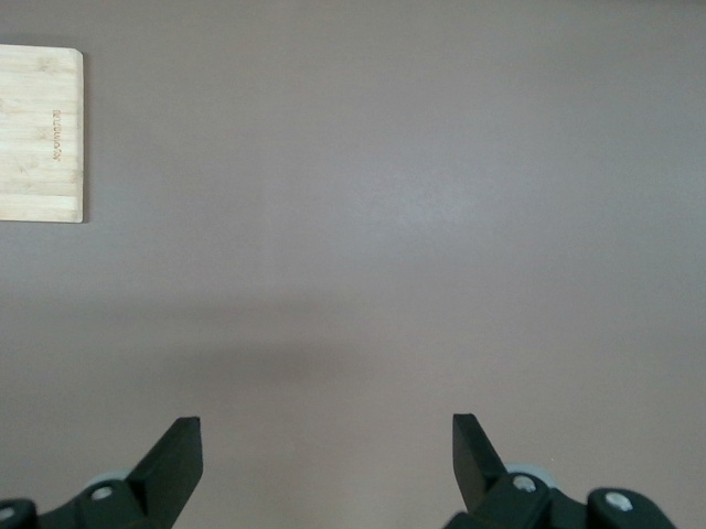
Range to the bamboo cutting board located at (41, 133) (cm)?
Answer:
It's 58.8 cm away.
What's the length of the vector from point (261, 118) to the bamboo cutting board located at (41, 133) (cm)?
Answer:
30.6 cm
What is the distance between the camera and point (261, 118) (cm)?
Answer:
Close to 60.6 cm.
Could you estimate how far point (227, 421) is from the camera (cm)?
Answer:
Somewhere near 63.2 cm.
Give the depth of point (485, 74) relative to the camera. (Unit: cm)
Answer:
60.7 cm.
